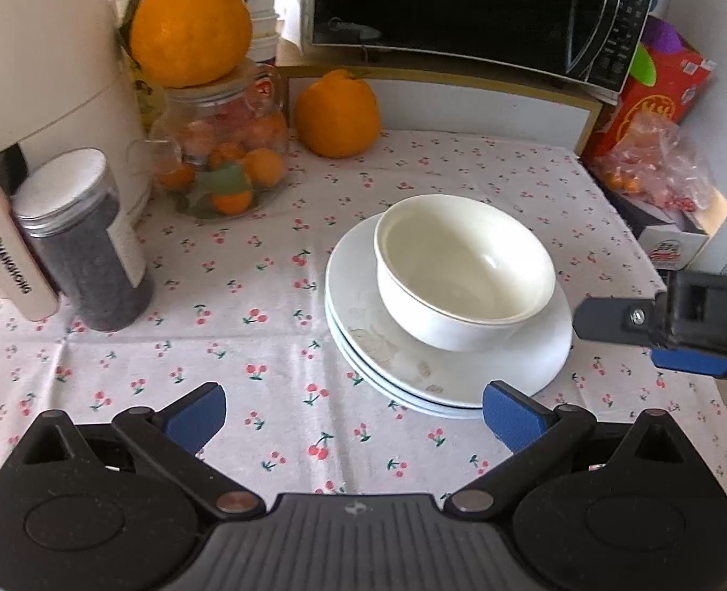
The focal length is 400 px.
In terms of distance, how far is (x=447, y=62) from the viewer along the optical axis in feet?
1.560

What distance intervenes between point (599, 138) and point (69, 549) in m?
0.892

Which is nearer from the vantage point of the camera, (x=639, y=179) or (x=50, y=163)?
(x=50, y=163)

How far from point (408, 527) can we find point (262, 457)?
0.622 ft

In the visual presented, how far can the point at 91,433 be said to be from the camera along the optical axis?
7.7 cm

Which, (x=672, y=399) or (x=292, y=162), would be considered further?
(x=292, y=162)

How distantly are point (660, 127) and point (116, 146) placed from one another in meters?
0.853

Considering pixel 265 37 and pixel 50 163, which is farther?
pixel 265 37

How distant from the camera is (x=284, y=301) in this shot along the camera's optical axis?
0.964 feet

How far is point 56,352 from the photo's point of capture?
0.777 ft

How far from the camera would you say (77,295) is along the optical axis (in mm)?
225

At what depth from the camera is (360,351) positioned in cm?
21.8

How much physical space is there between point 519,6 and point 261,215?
382 millimetres

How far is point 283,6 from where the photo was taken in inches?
14.97

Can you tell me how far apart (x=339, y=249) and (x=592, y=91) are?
1.808ft

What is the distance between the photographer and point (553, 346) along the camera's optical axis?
0.244 m

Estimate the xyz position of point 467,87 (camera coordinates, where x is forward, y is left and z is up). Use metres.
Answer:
(0.473, -0.142, 0.280)

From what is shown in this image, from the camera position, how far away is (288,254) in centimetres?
32.2

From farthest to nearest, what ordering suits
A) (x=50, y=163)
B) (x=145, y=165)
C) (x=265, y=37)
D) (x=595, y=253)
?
(x=595, y=253), (x=265, y=37), (x=145, y=165), (x=50, y=163)

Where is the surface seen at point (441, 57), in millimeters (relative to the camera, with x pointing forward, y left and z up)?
(482, -112, 334)

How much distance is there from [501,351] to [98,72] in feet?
1.165

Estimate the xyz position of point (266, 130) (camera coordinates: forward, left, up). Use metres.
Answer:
(0.338, 0.089, 0.152)

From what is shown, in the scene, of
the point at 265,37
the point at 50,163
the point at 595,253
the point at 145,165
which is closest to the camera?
the point at 50,163
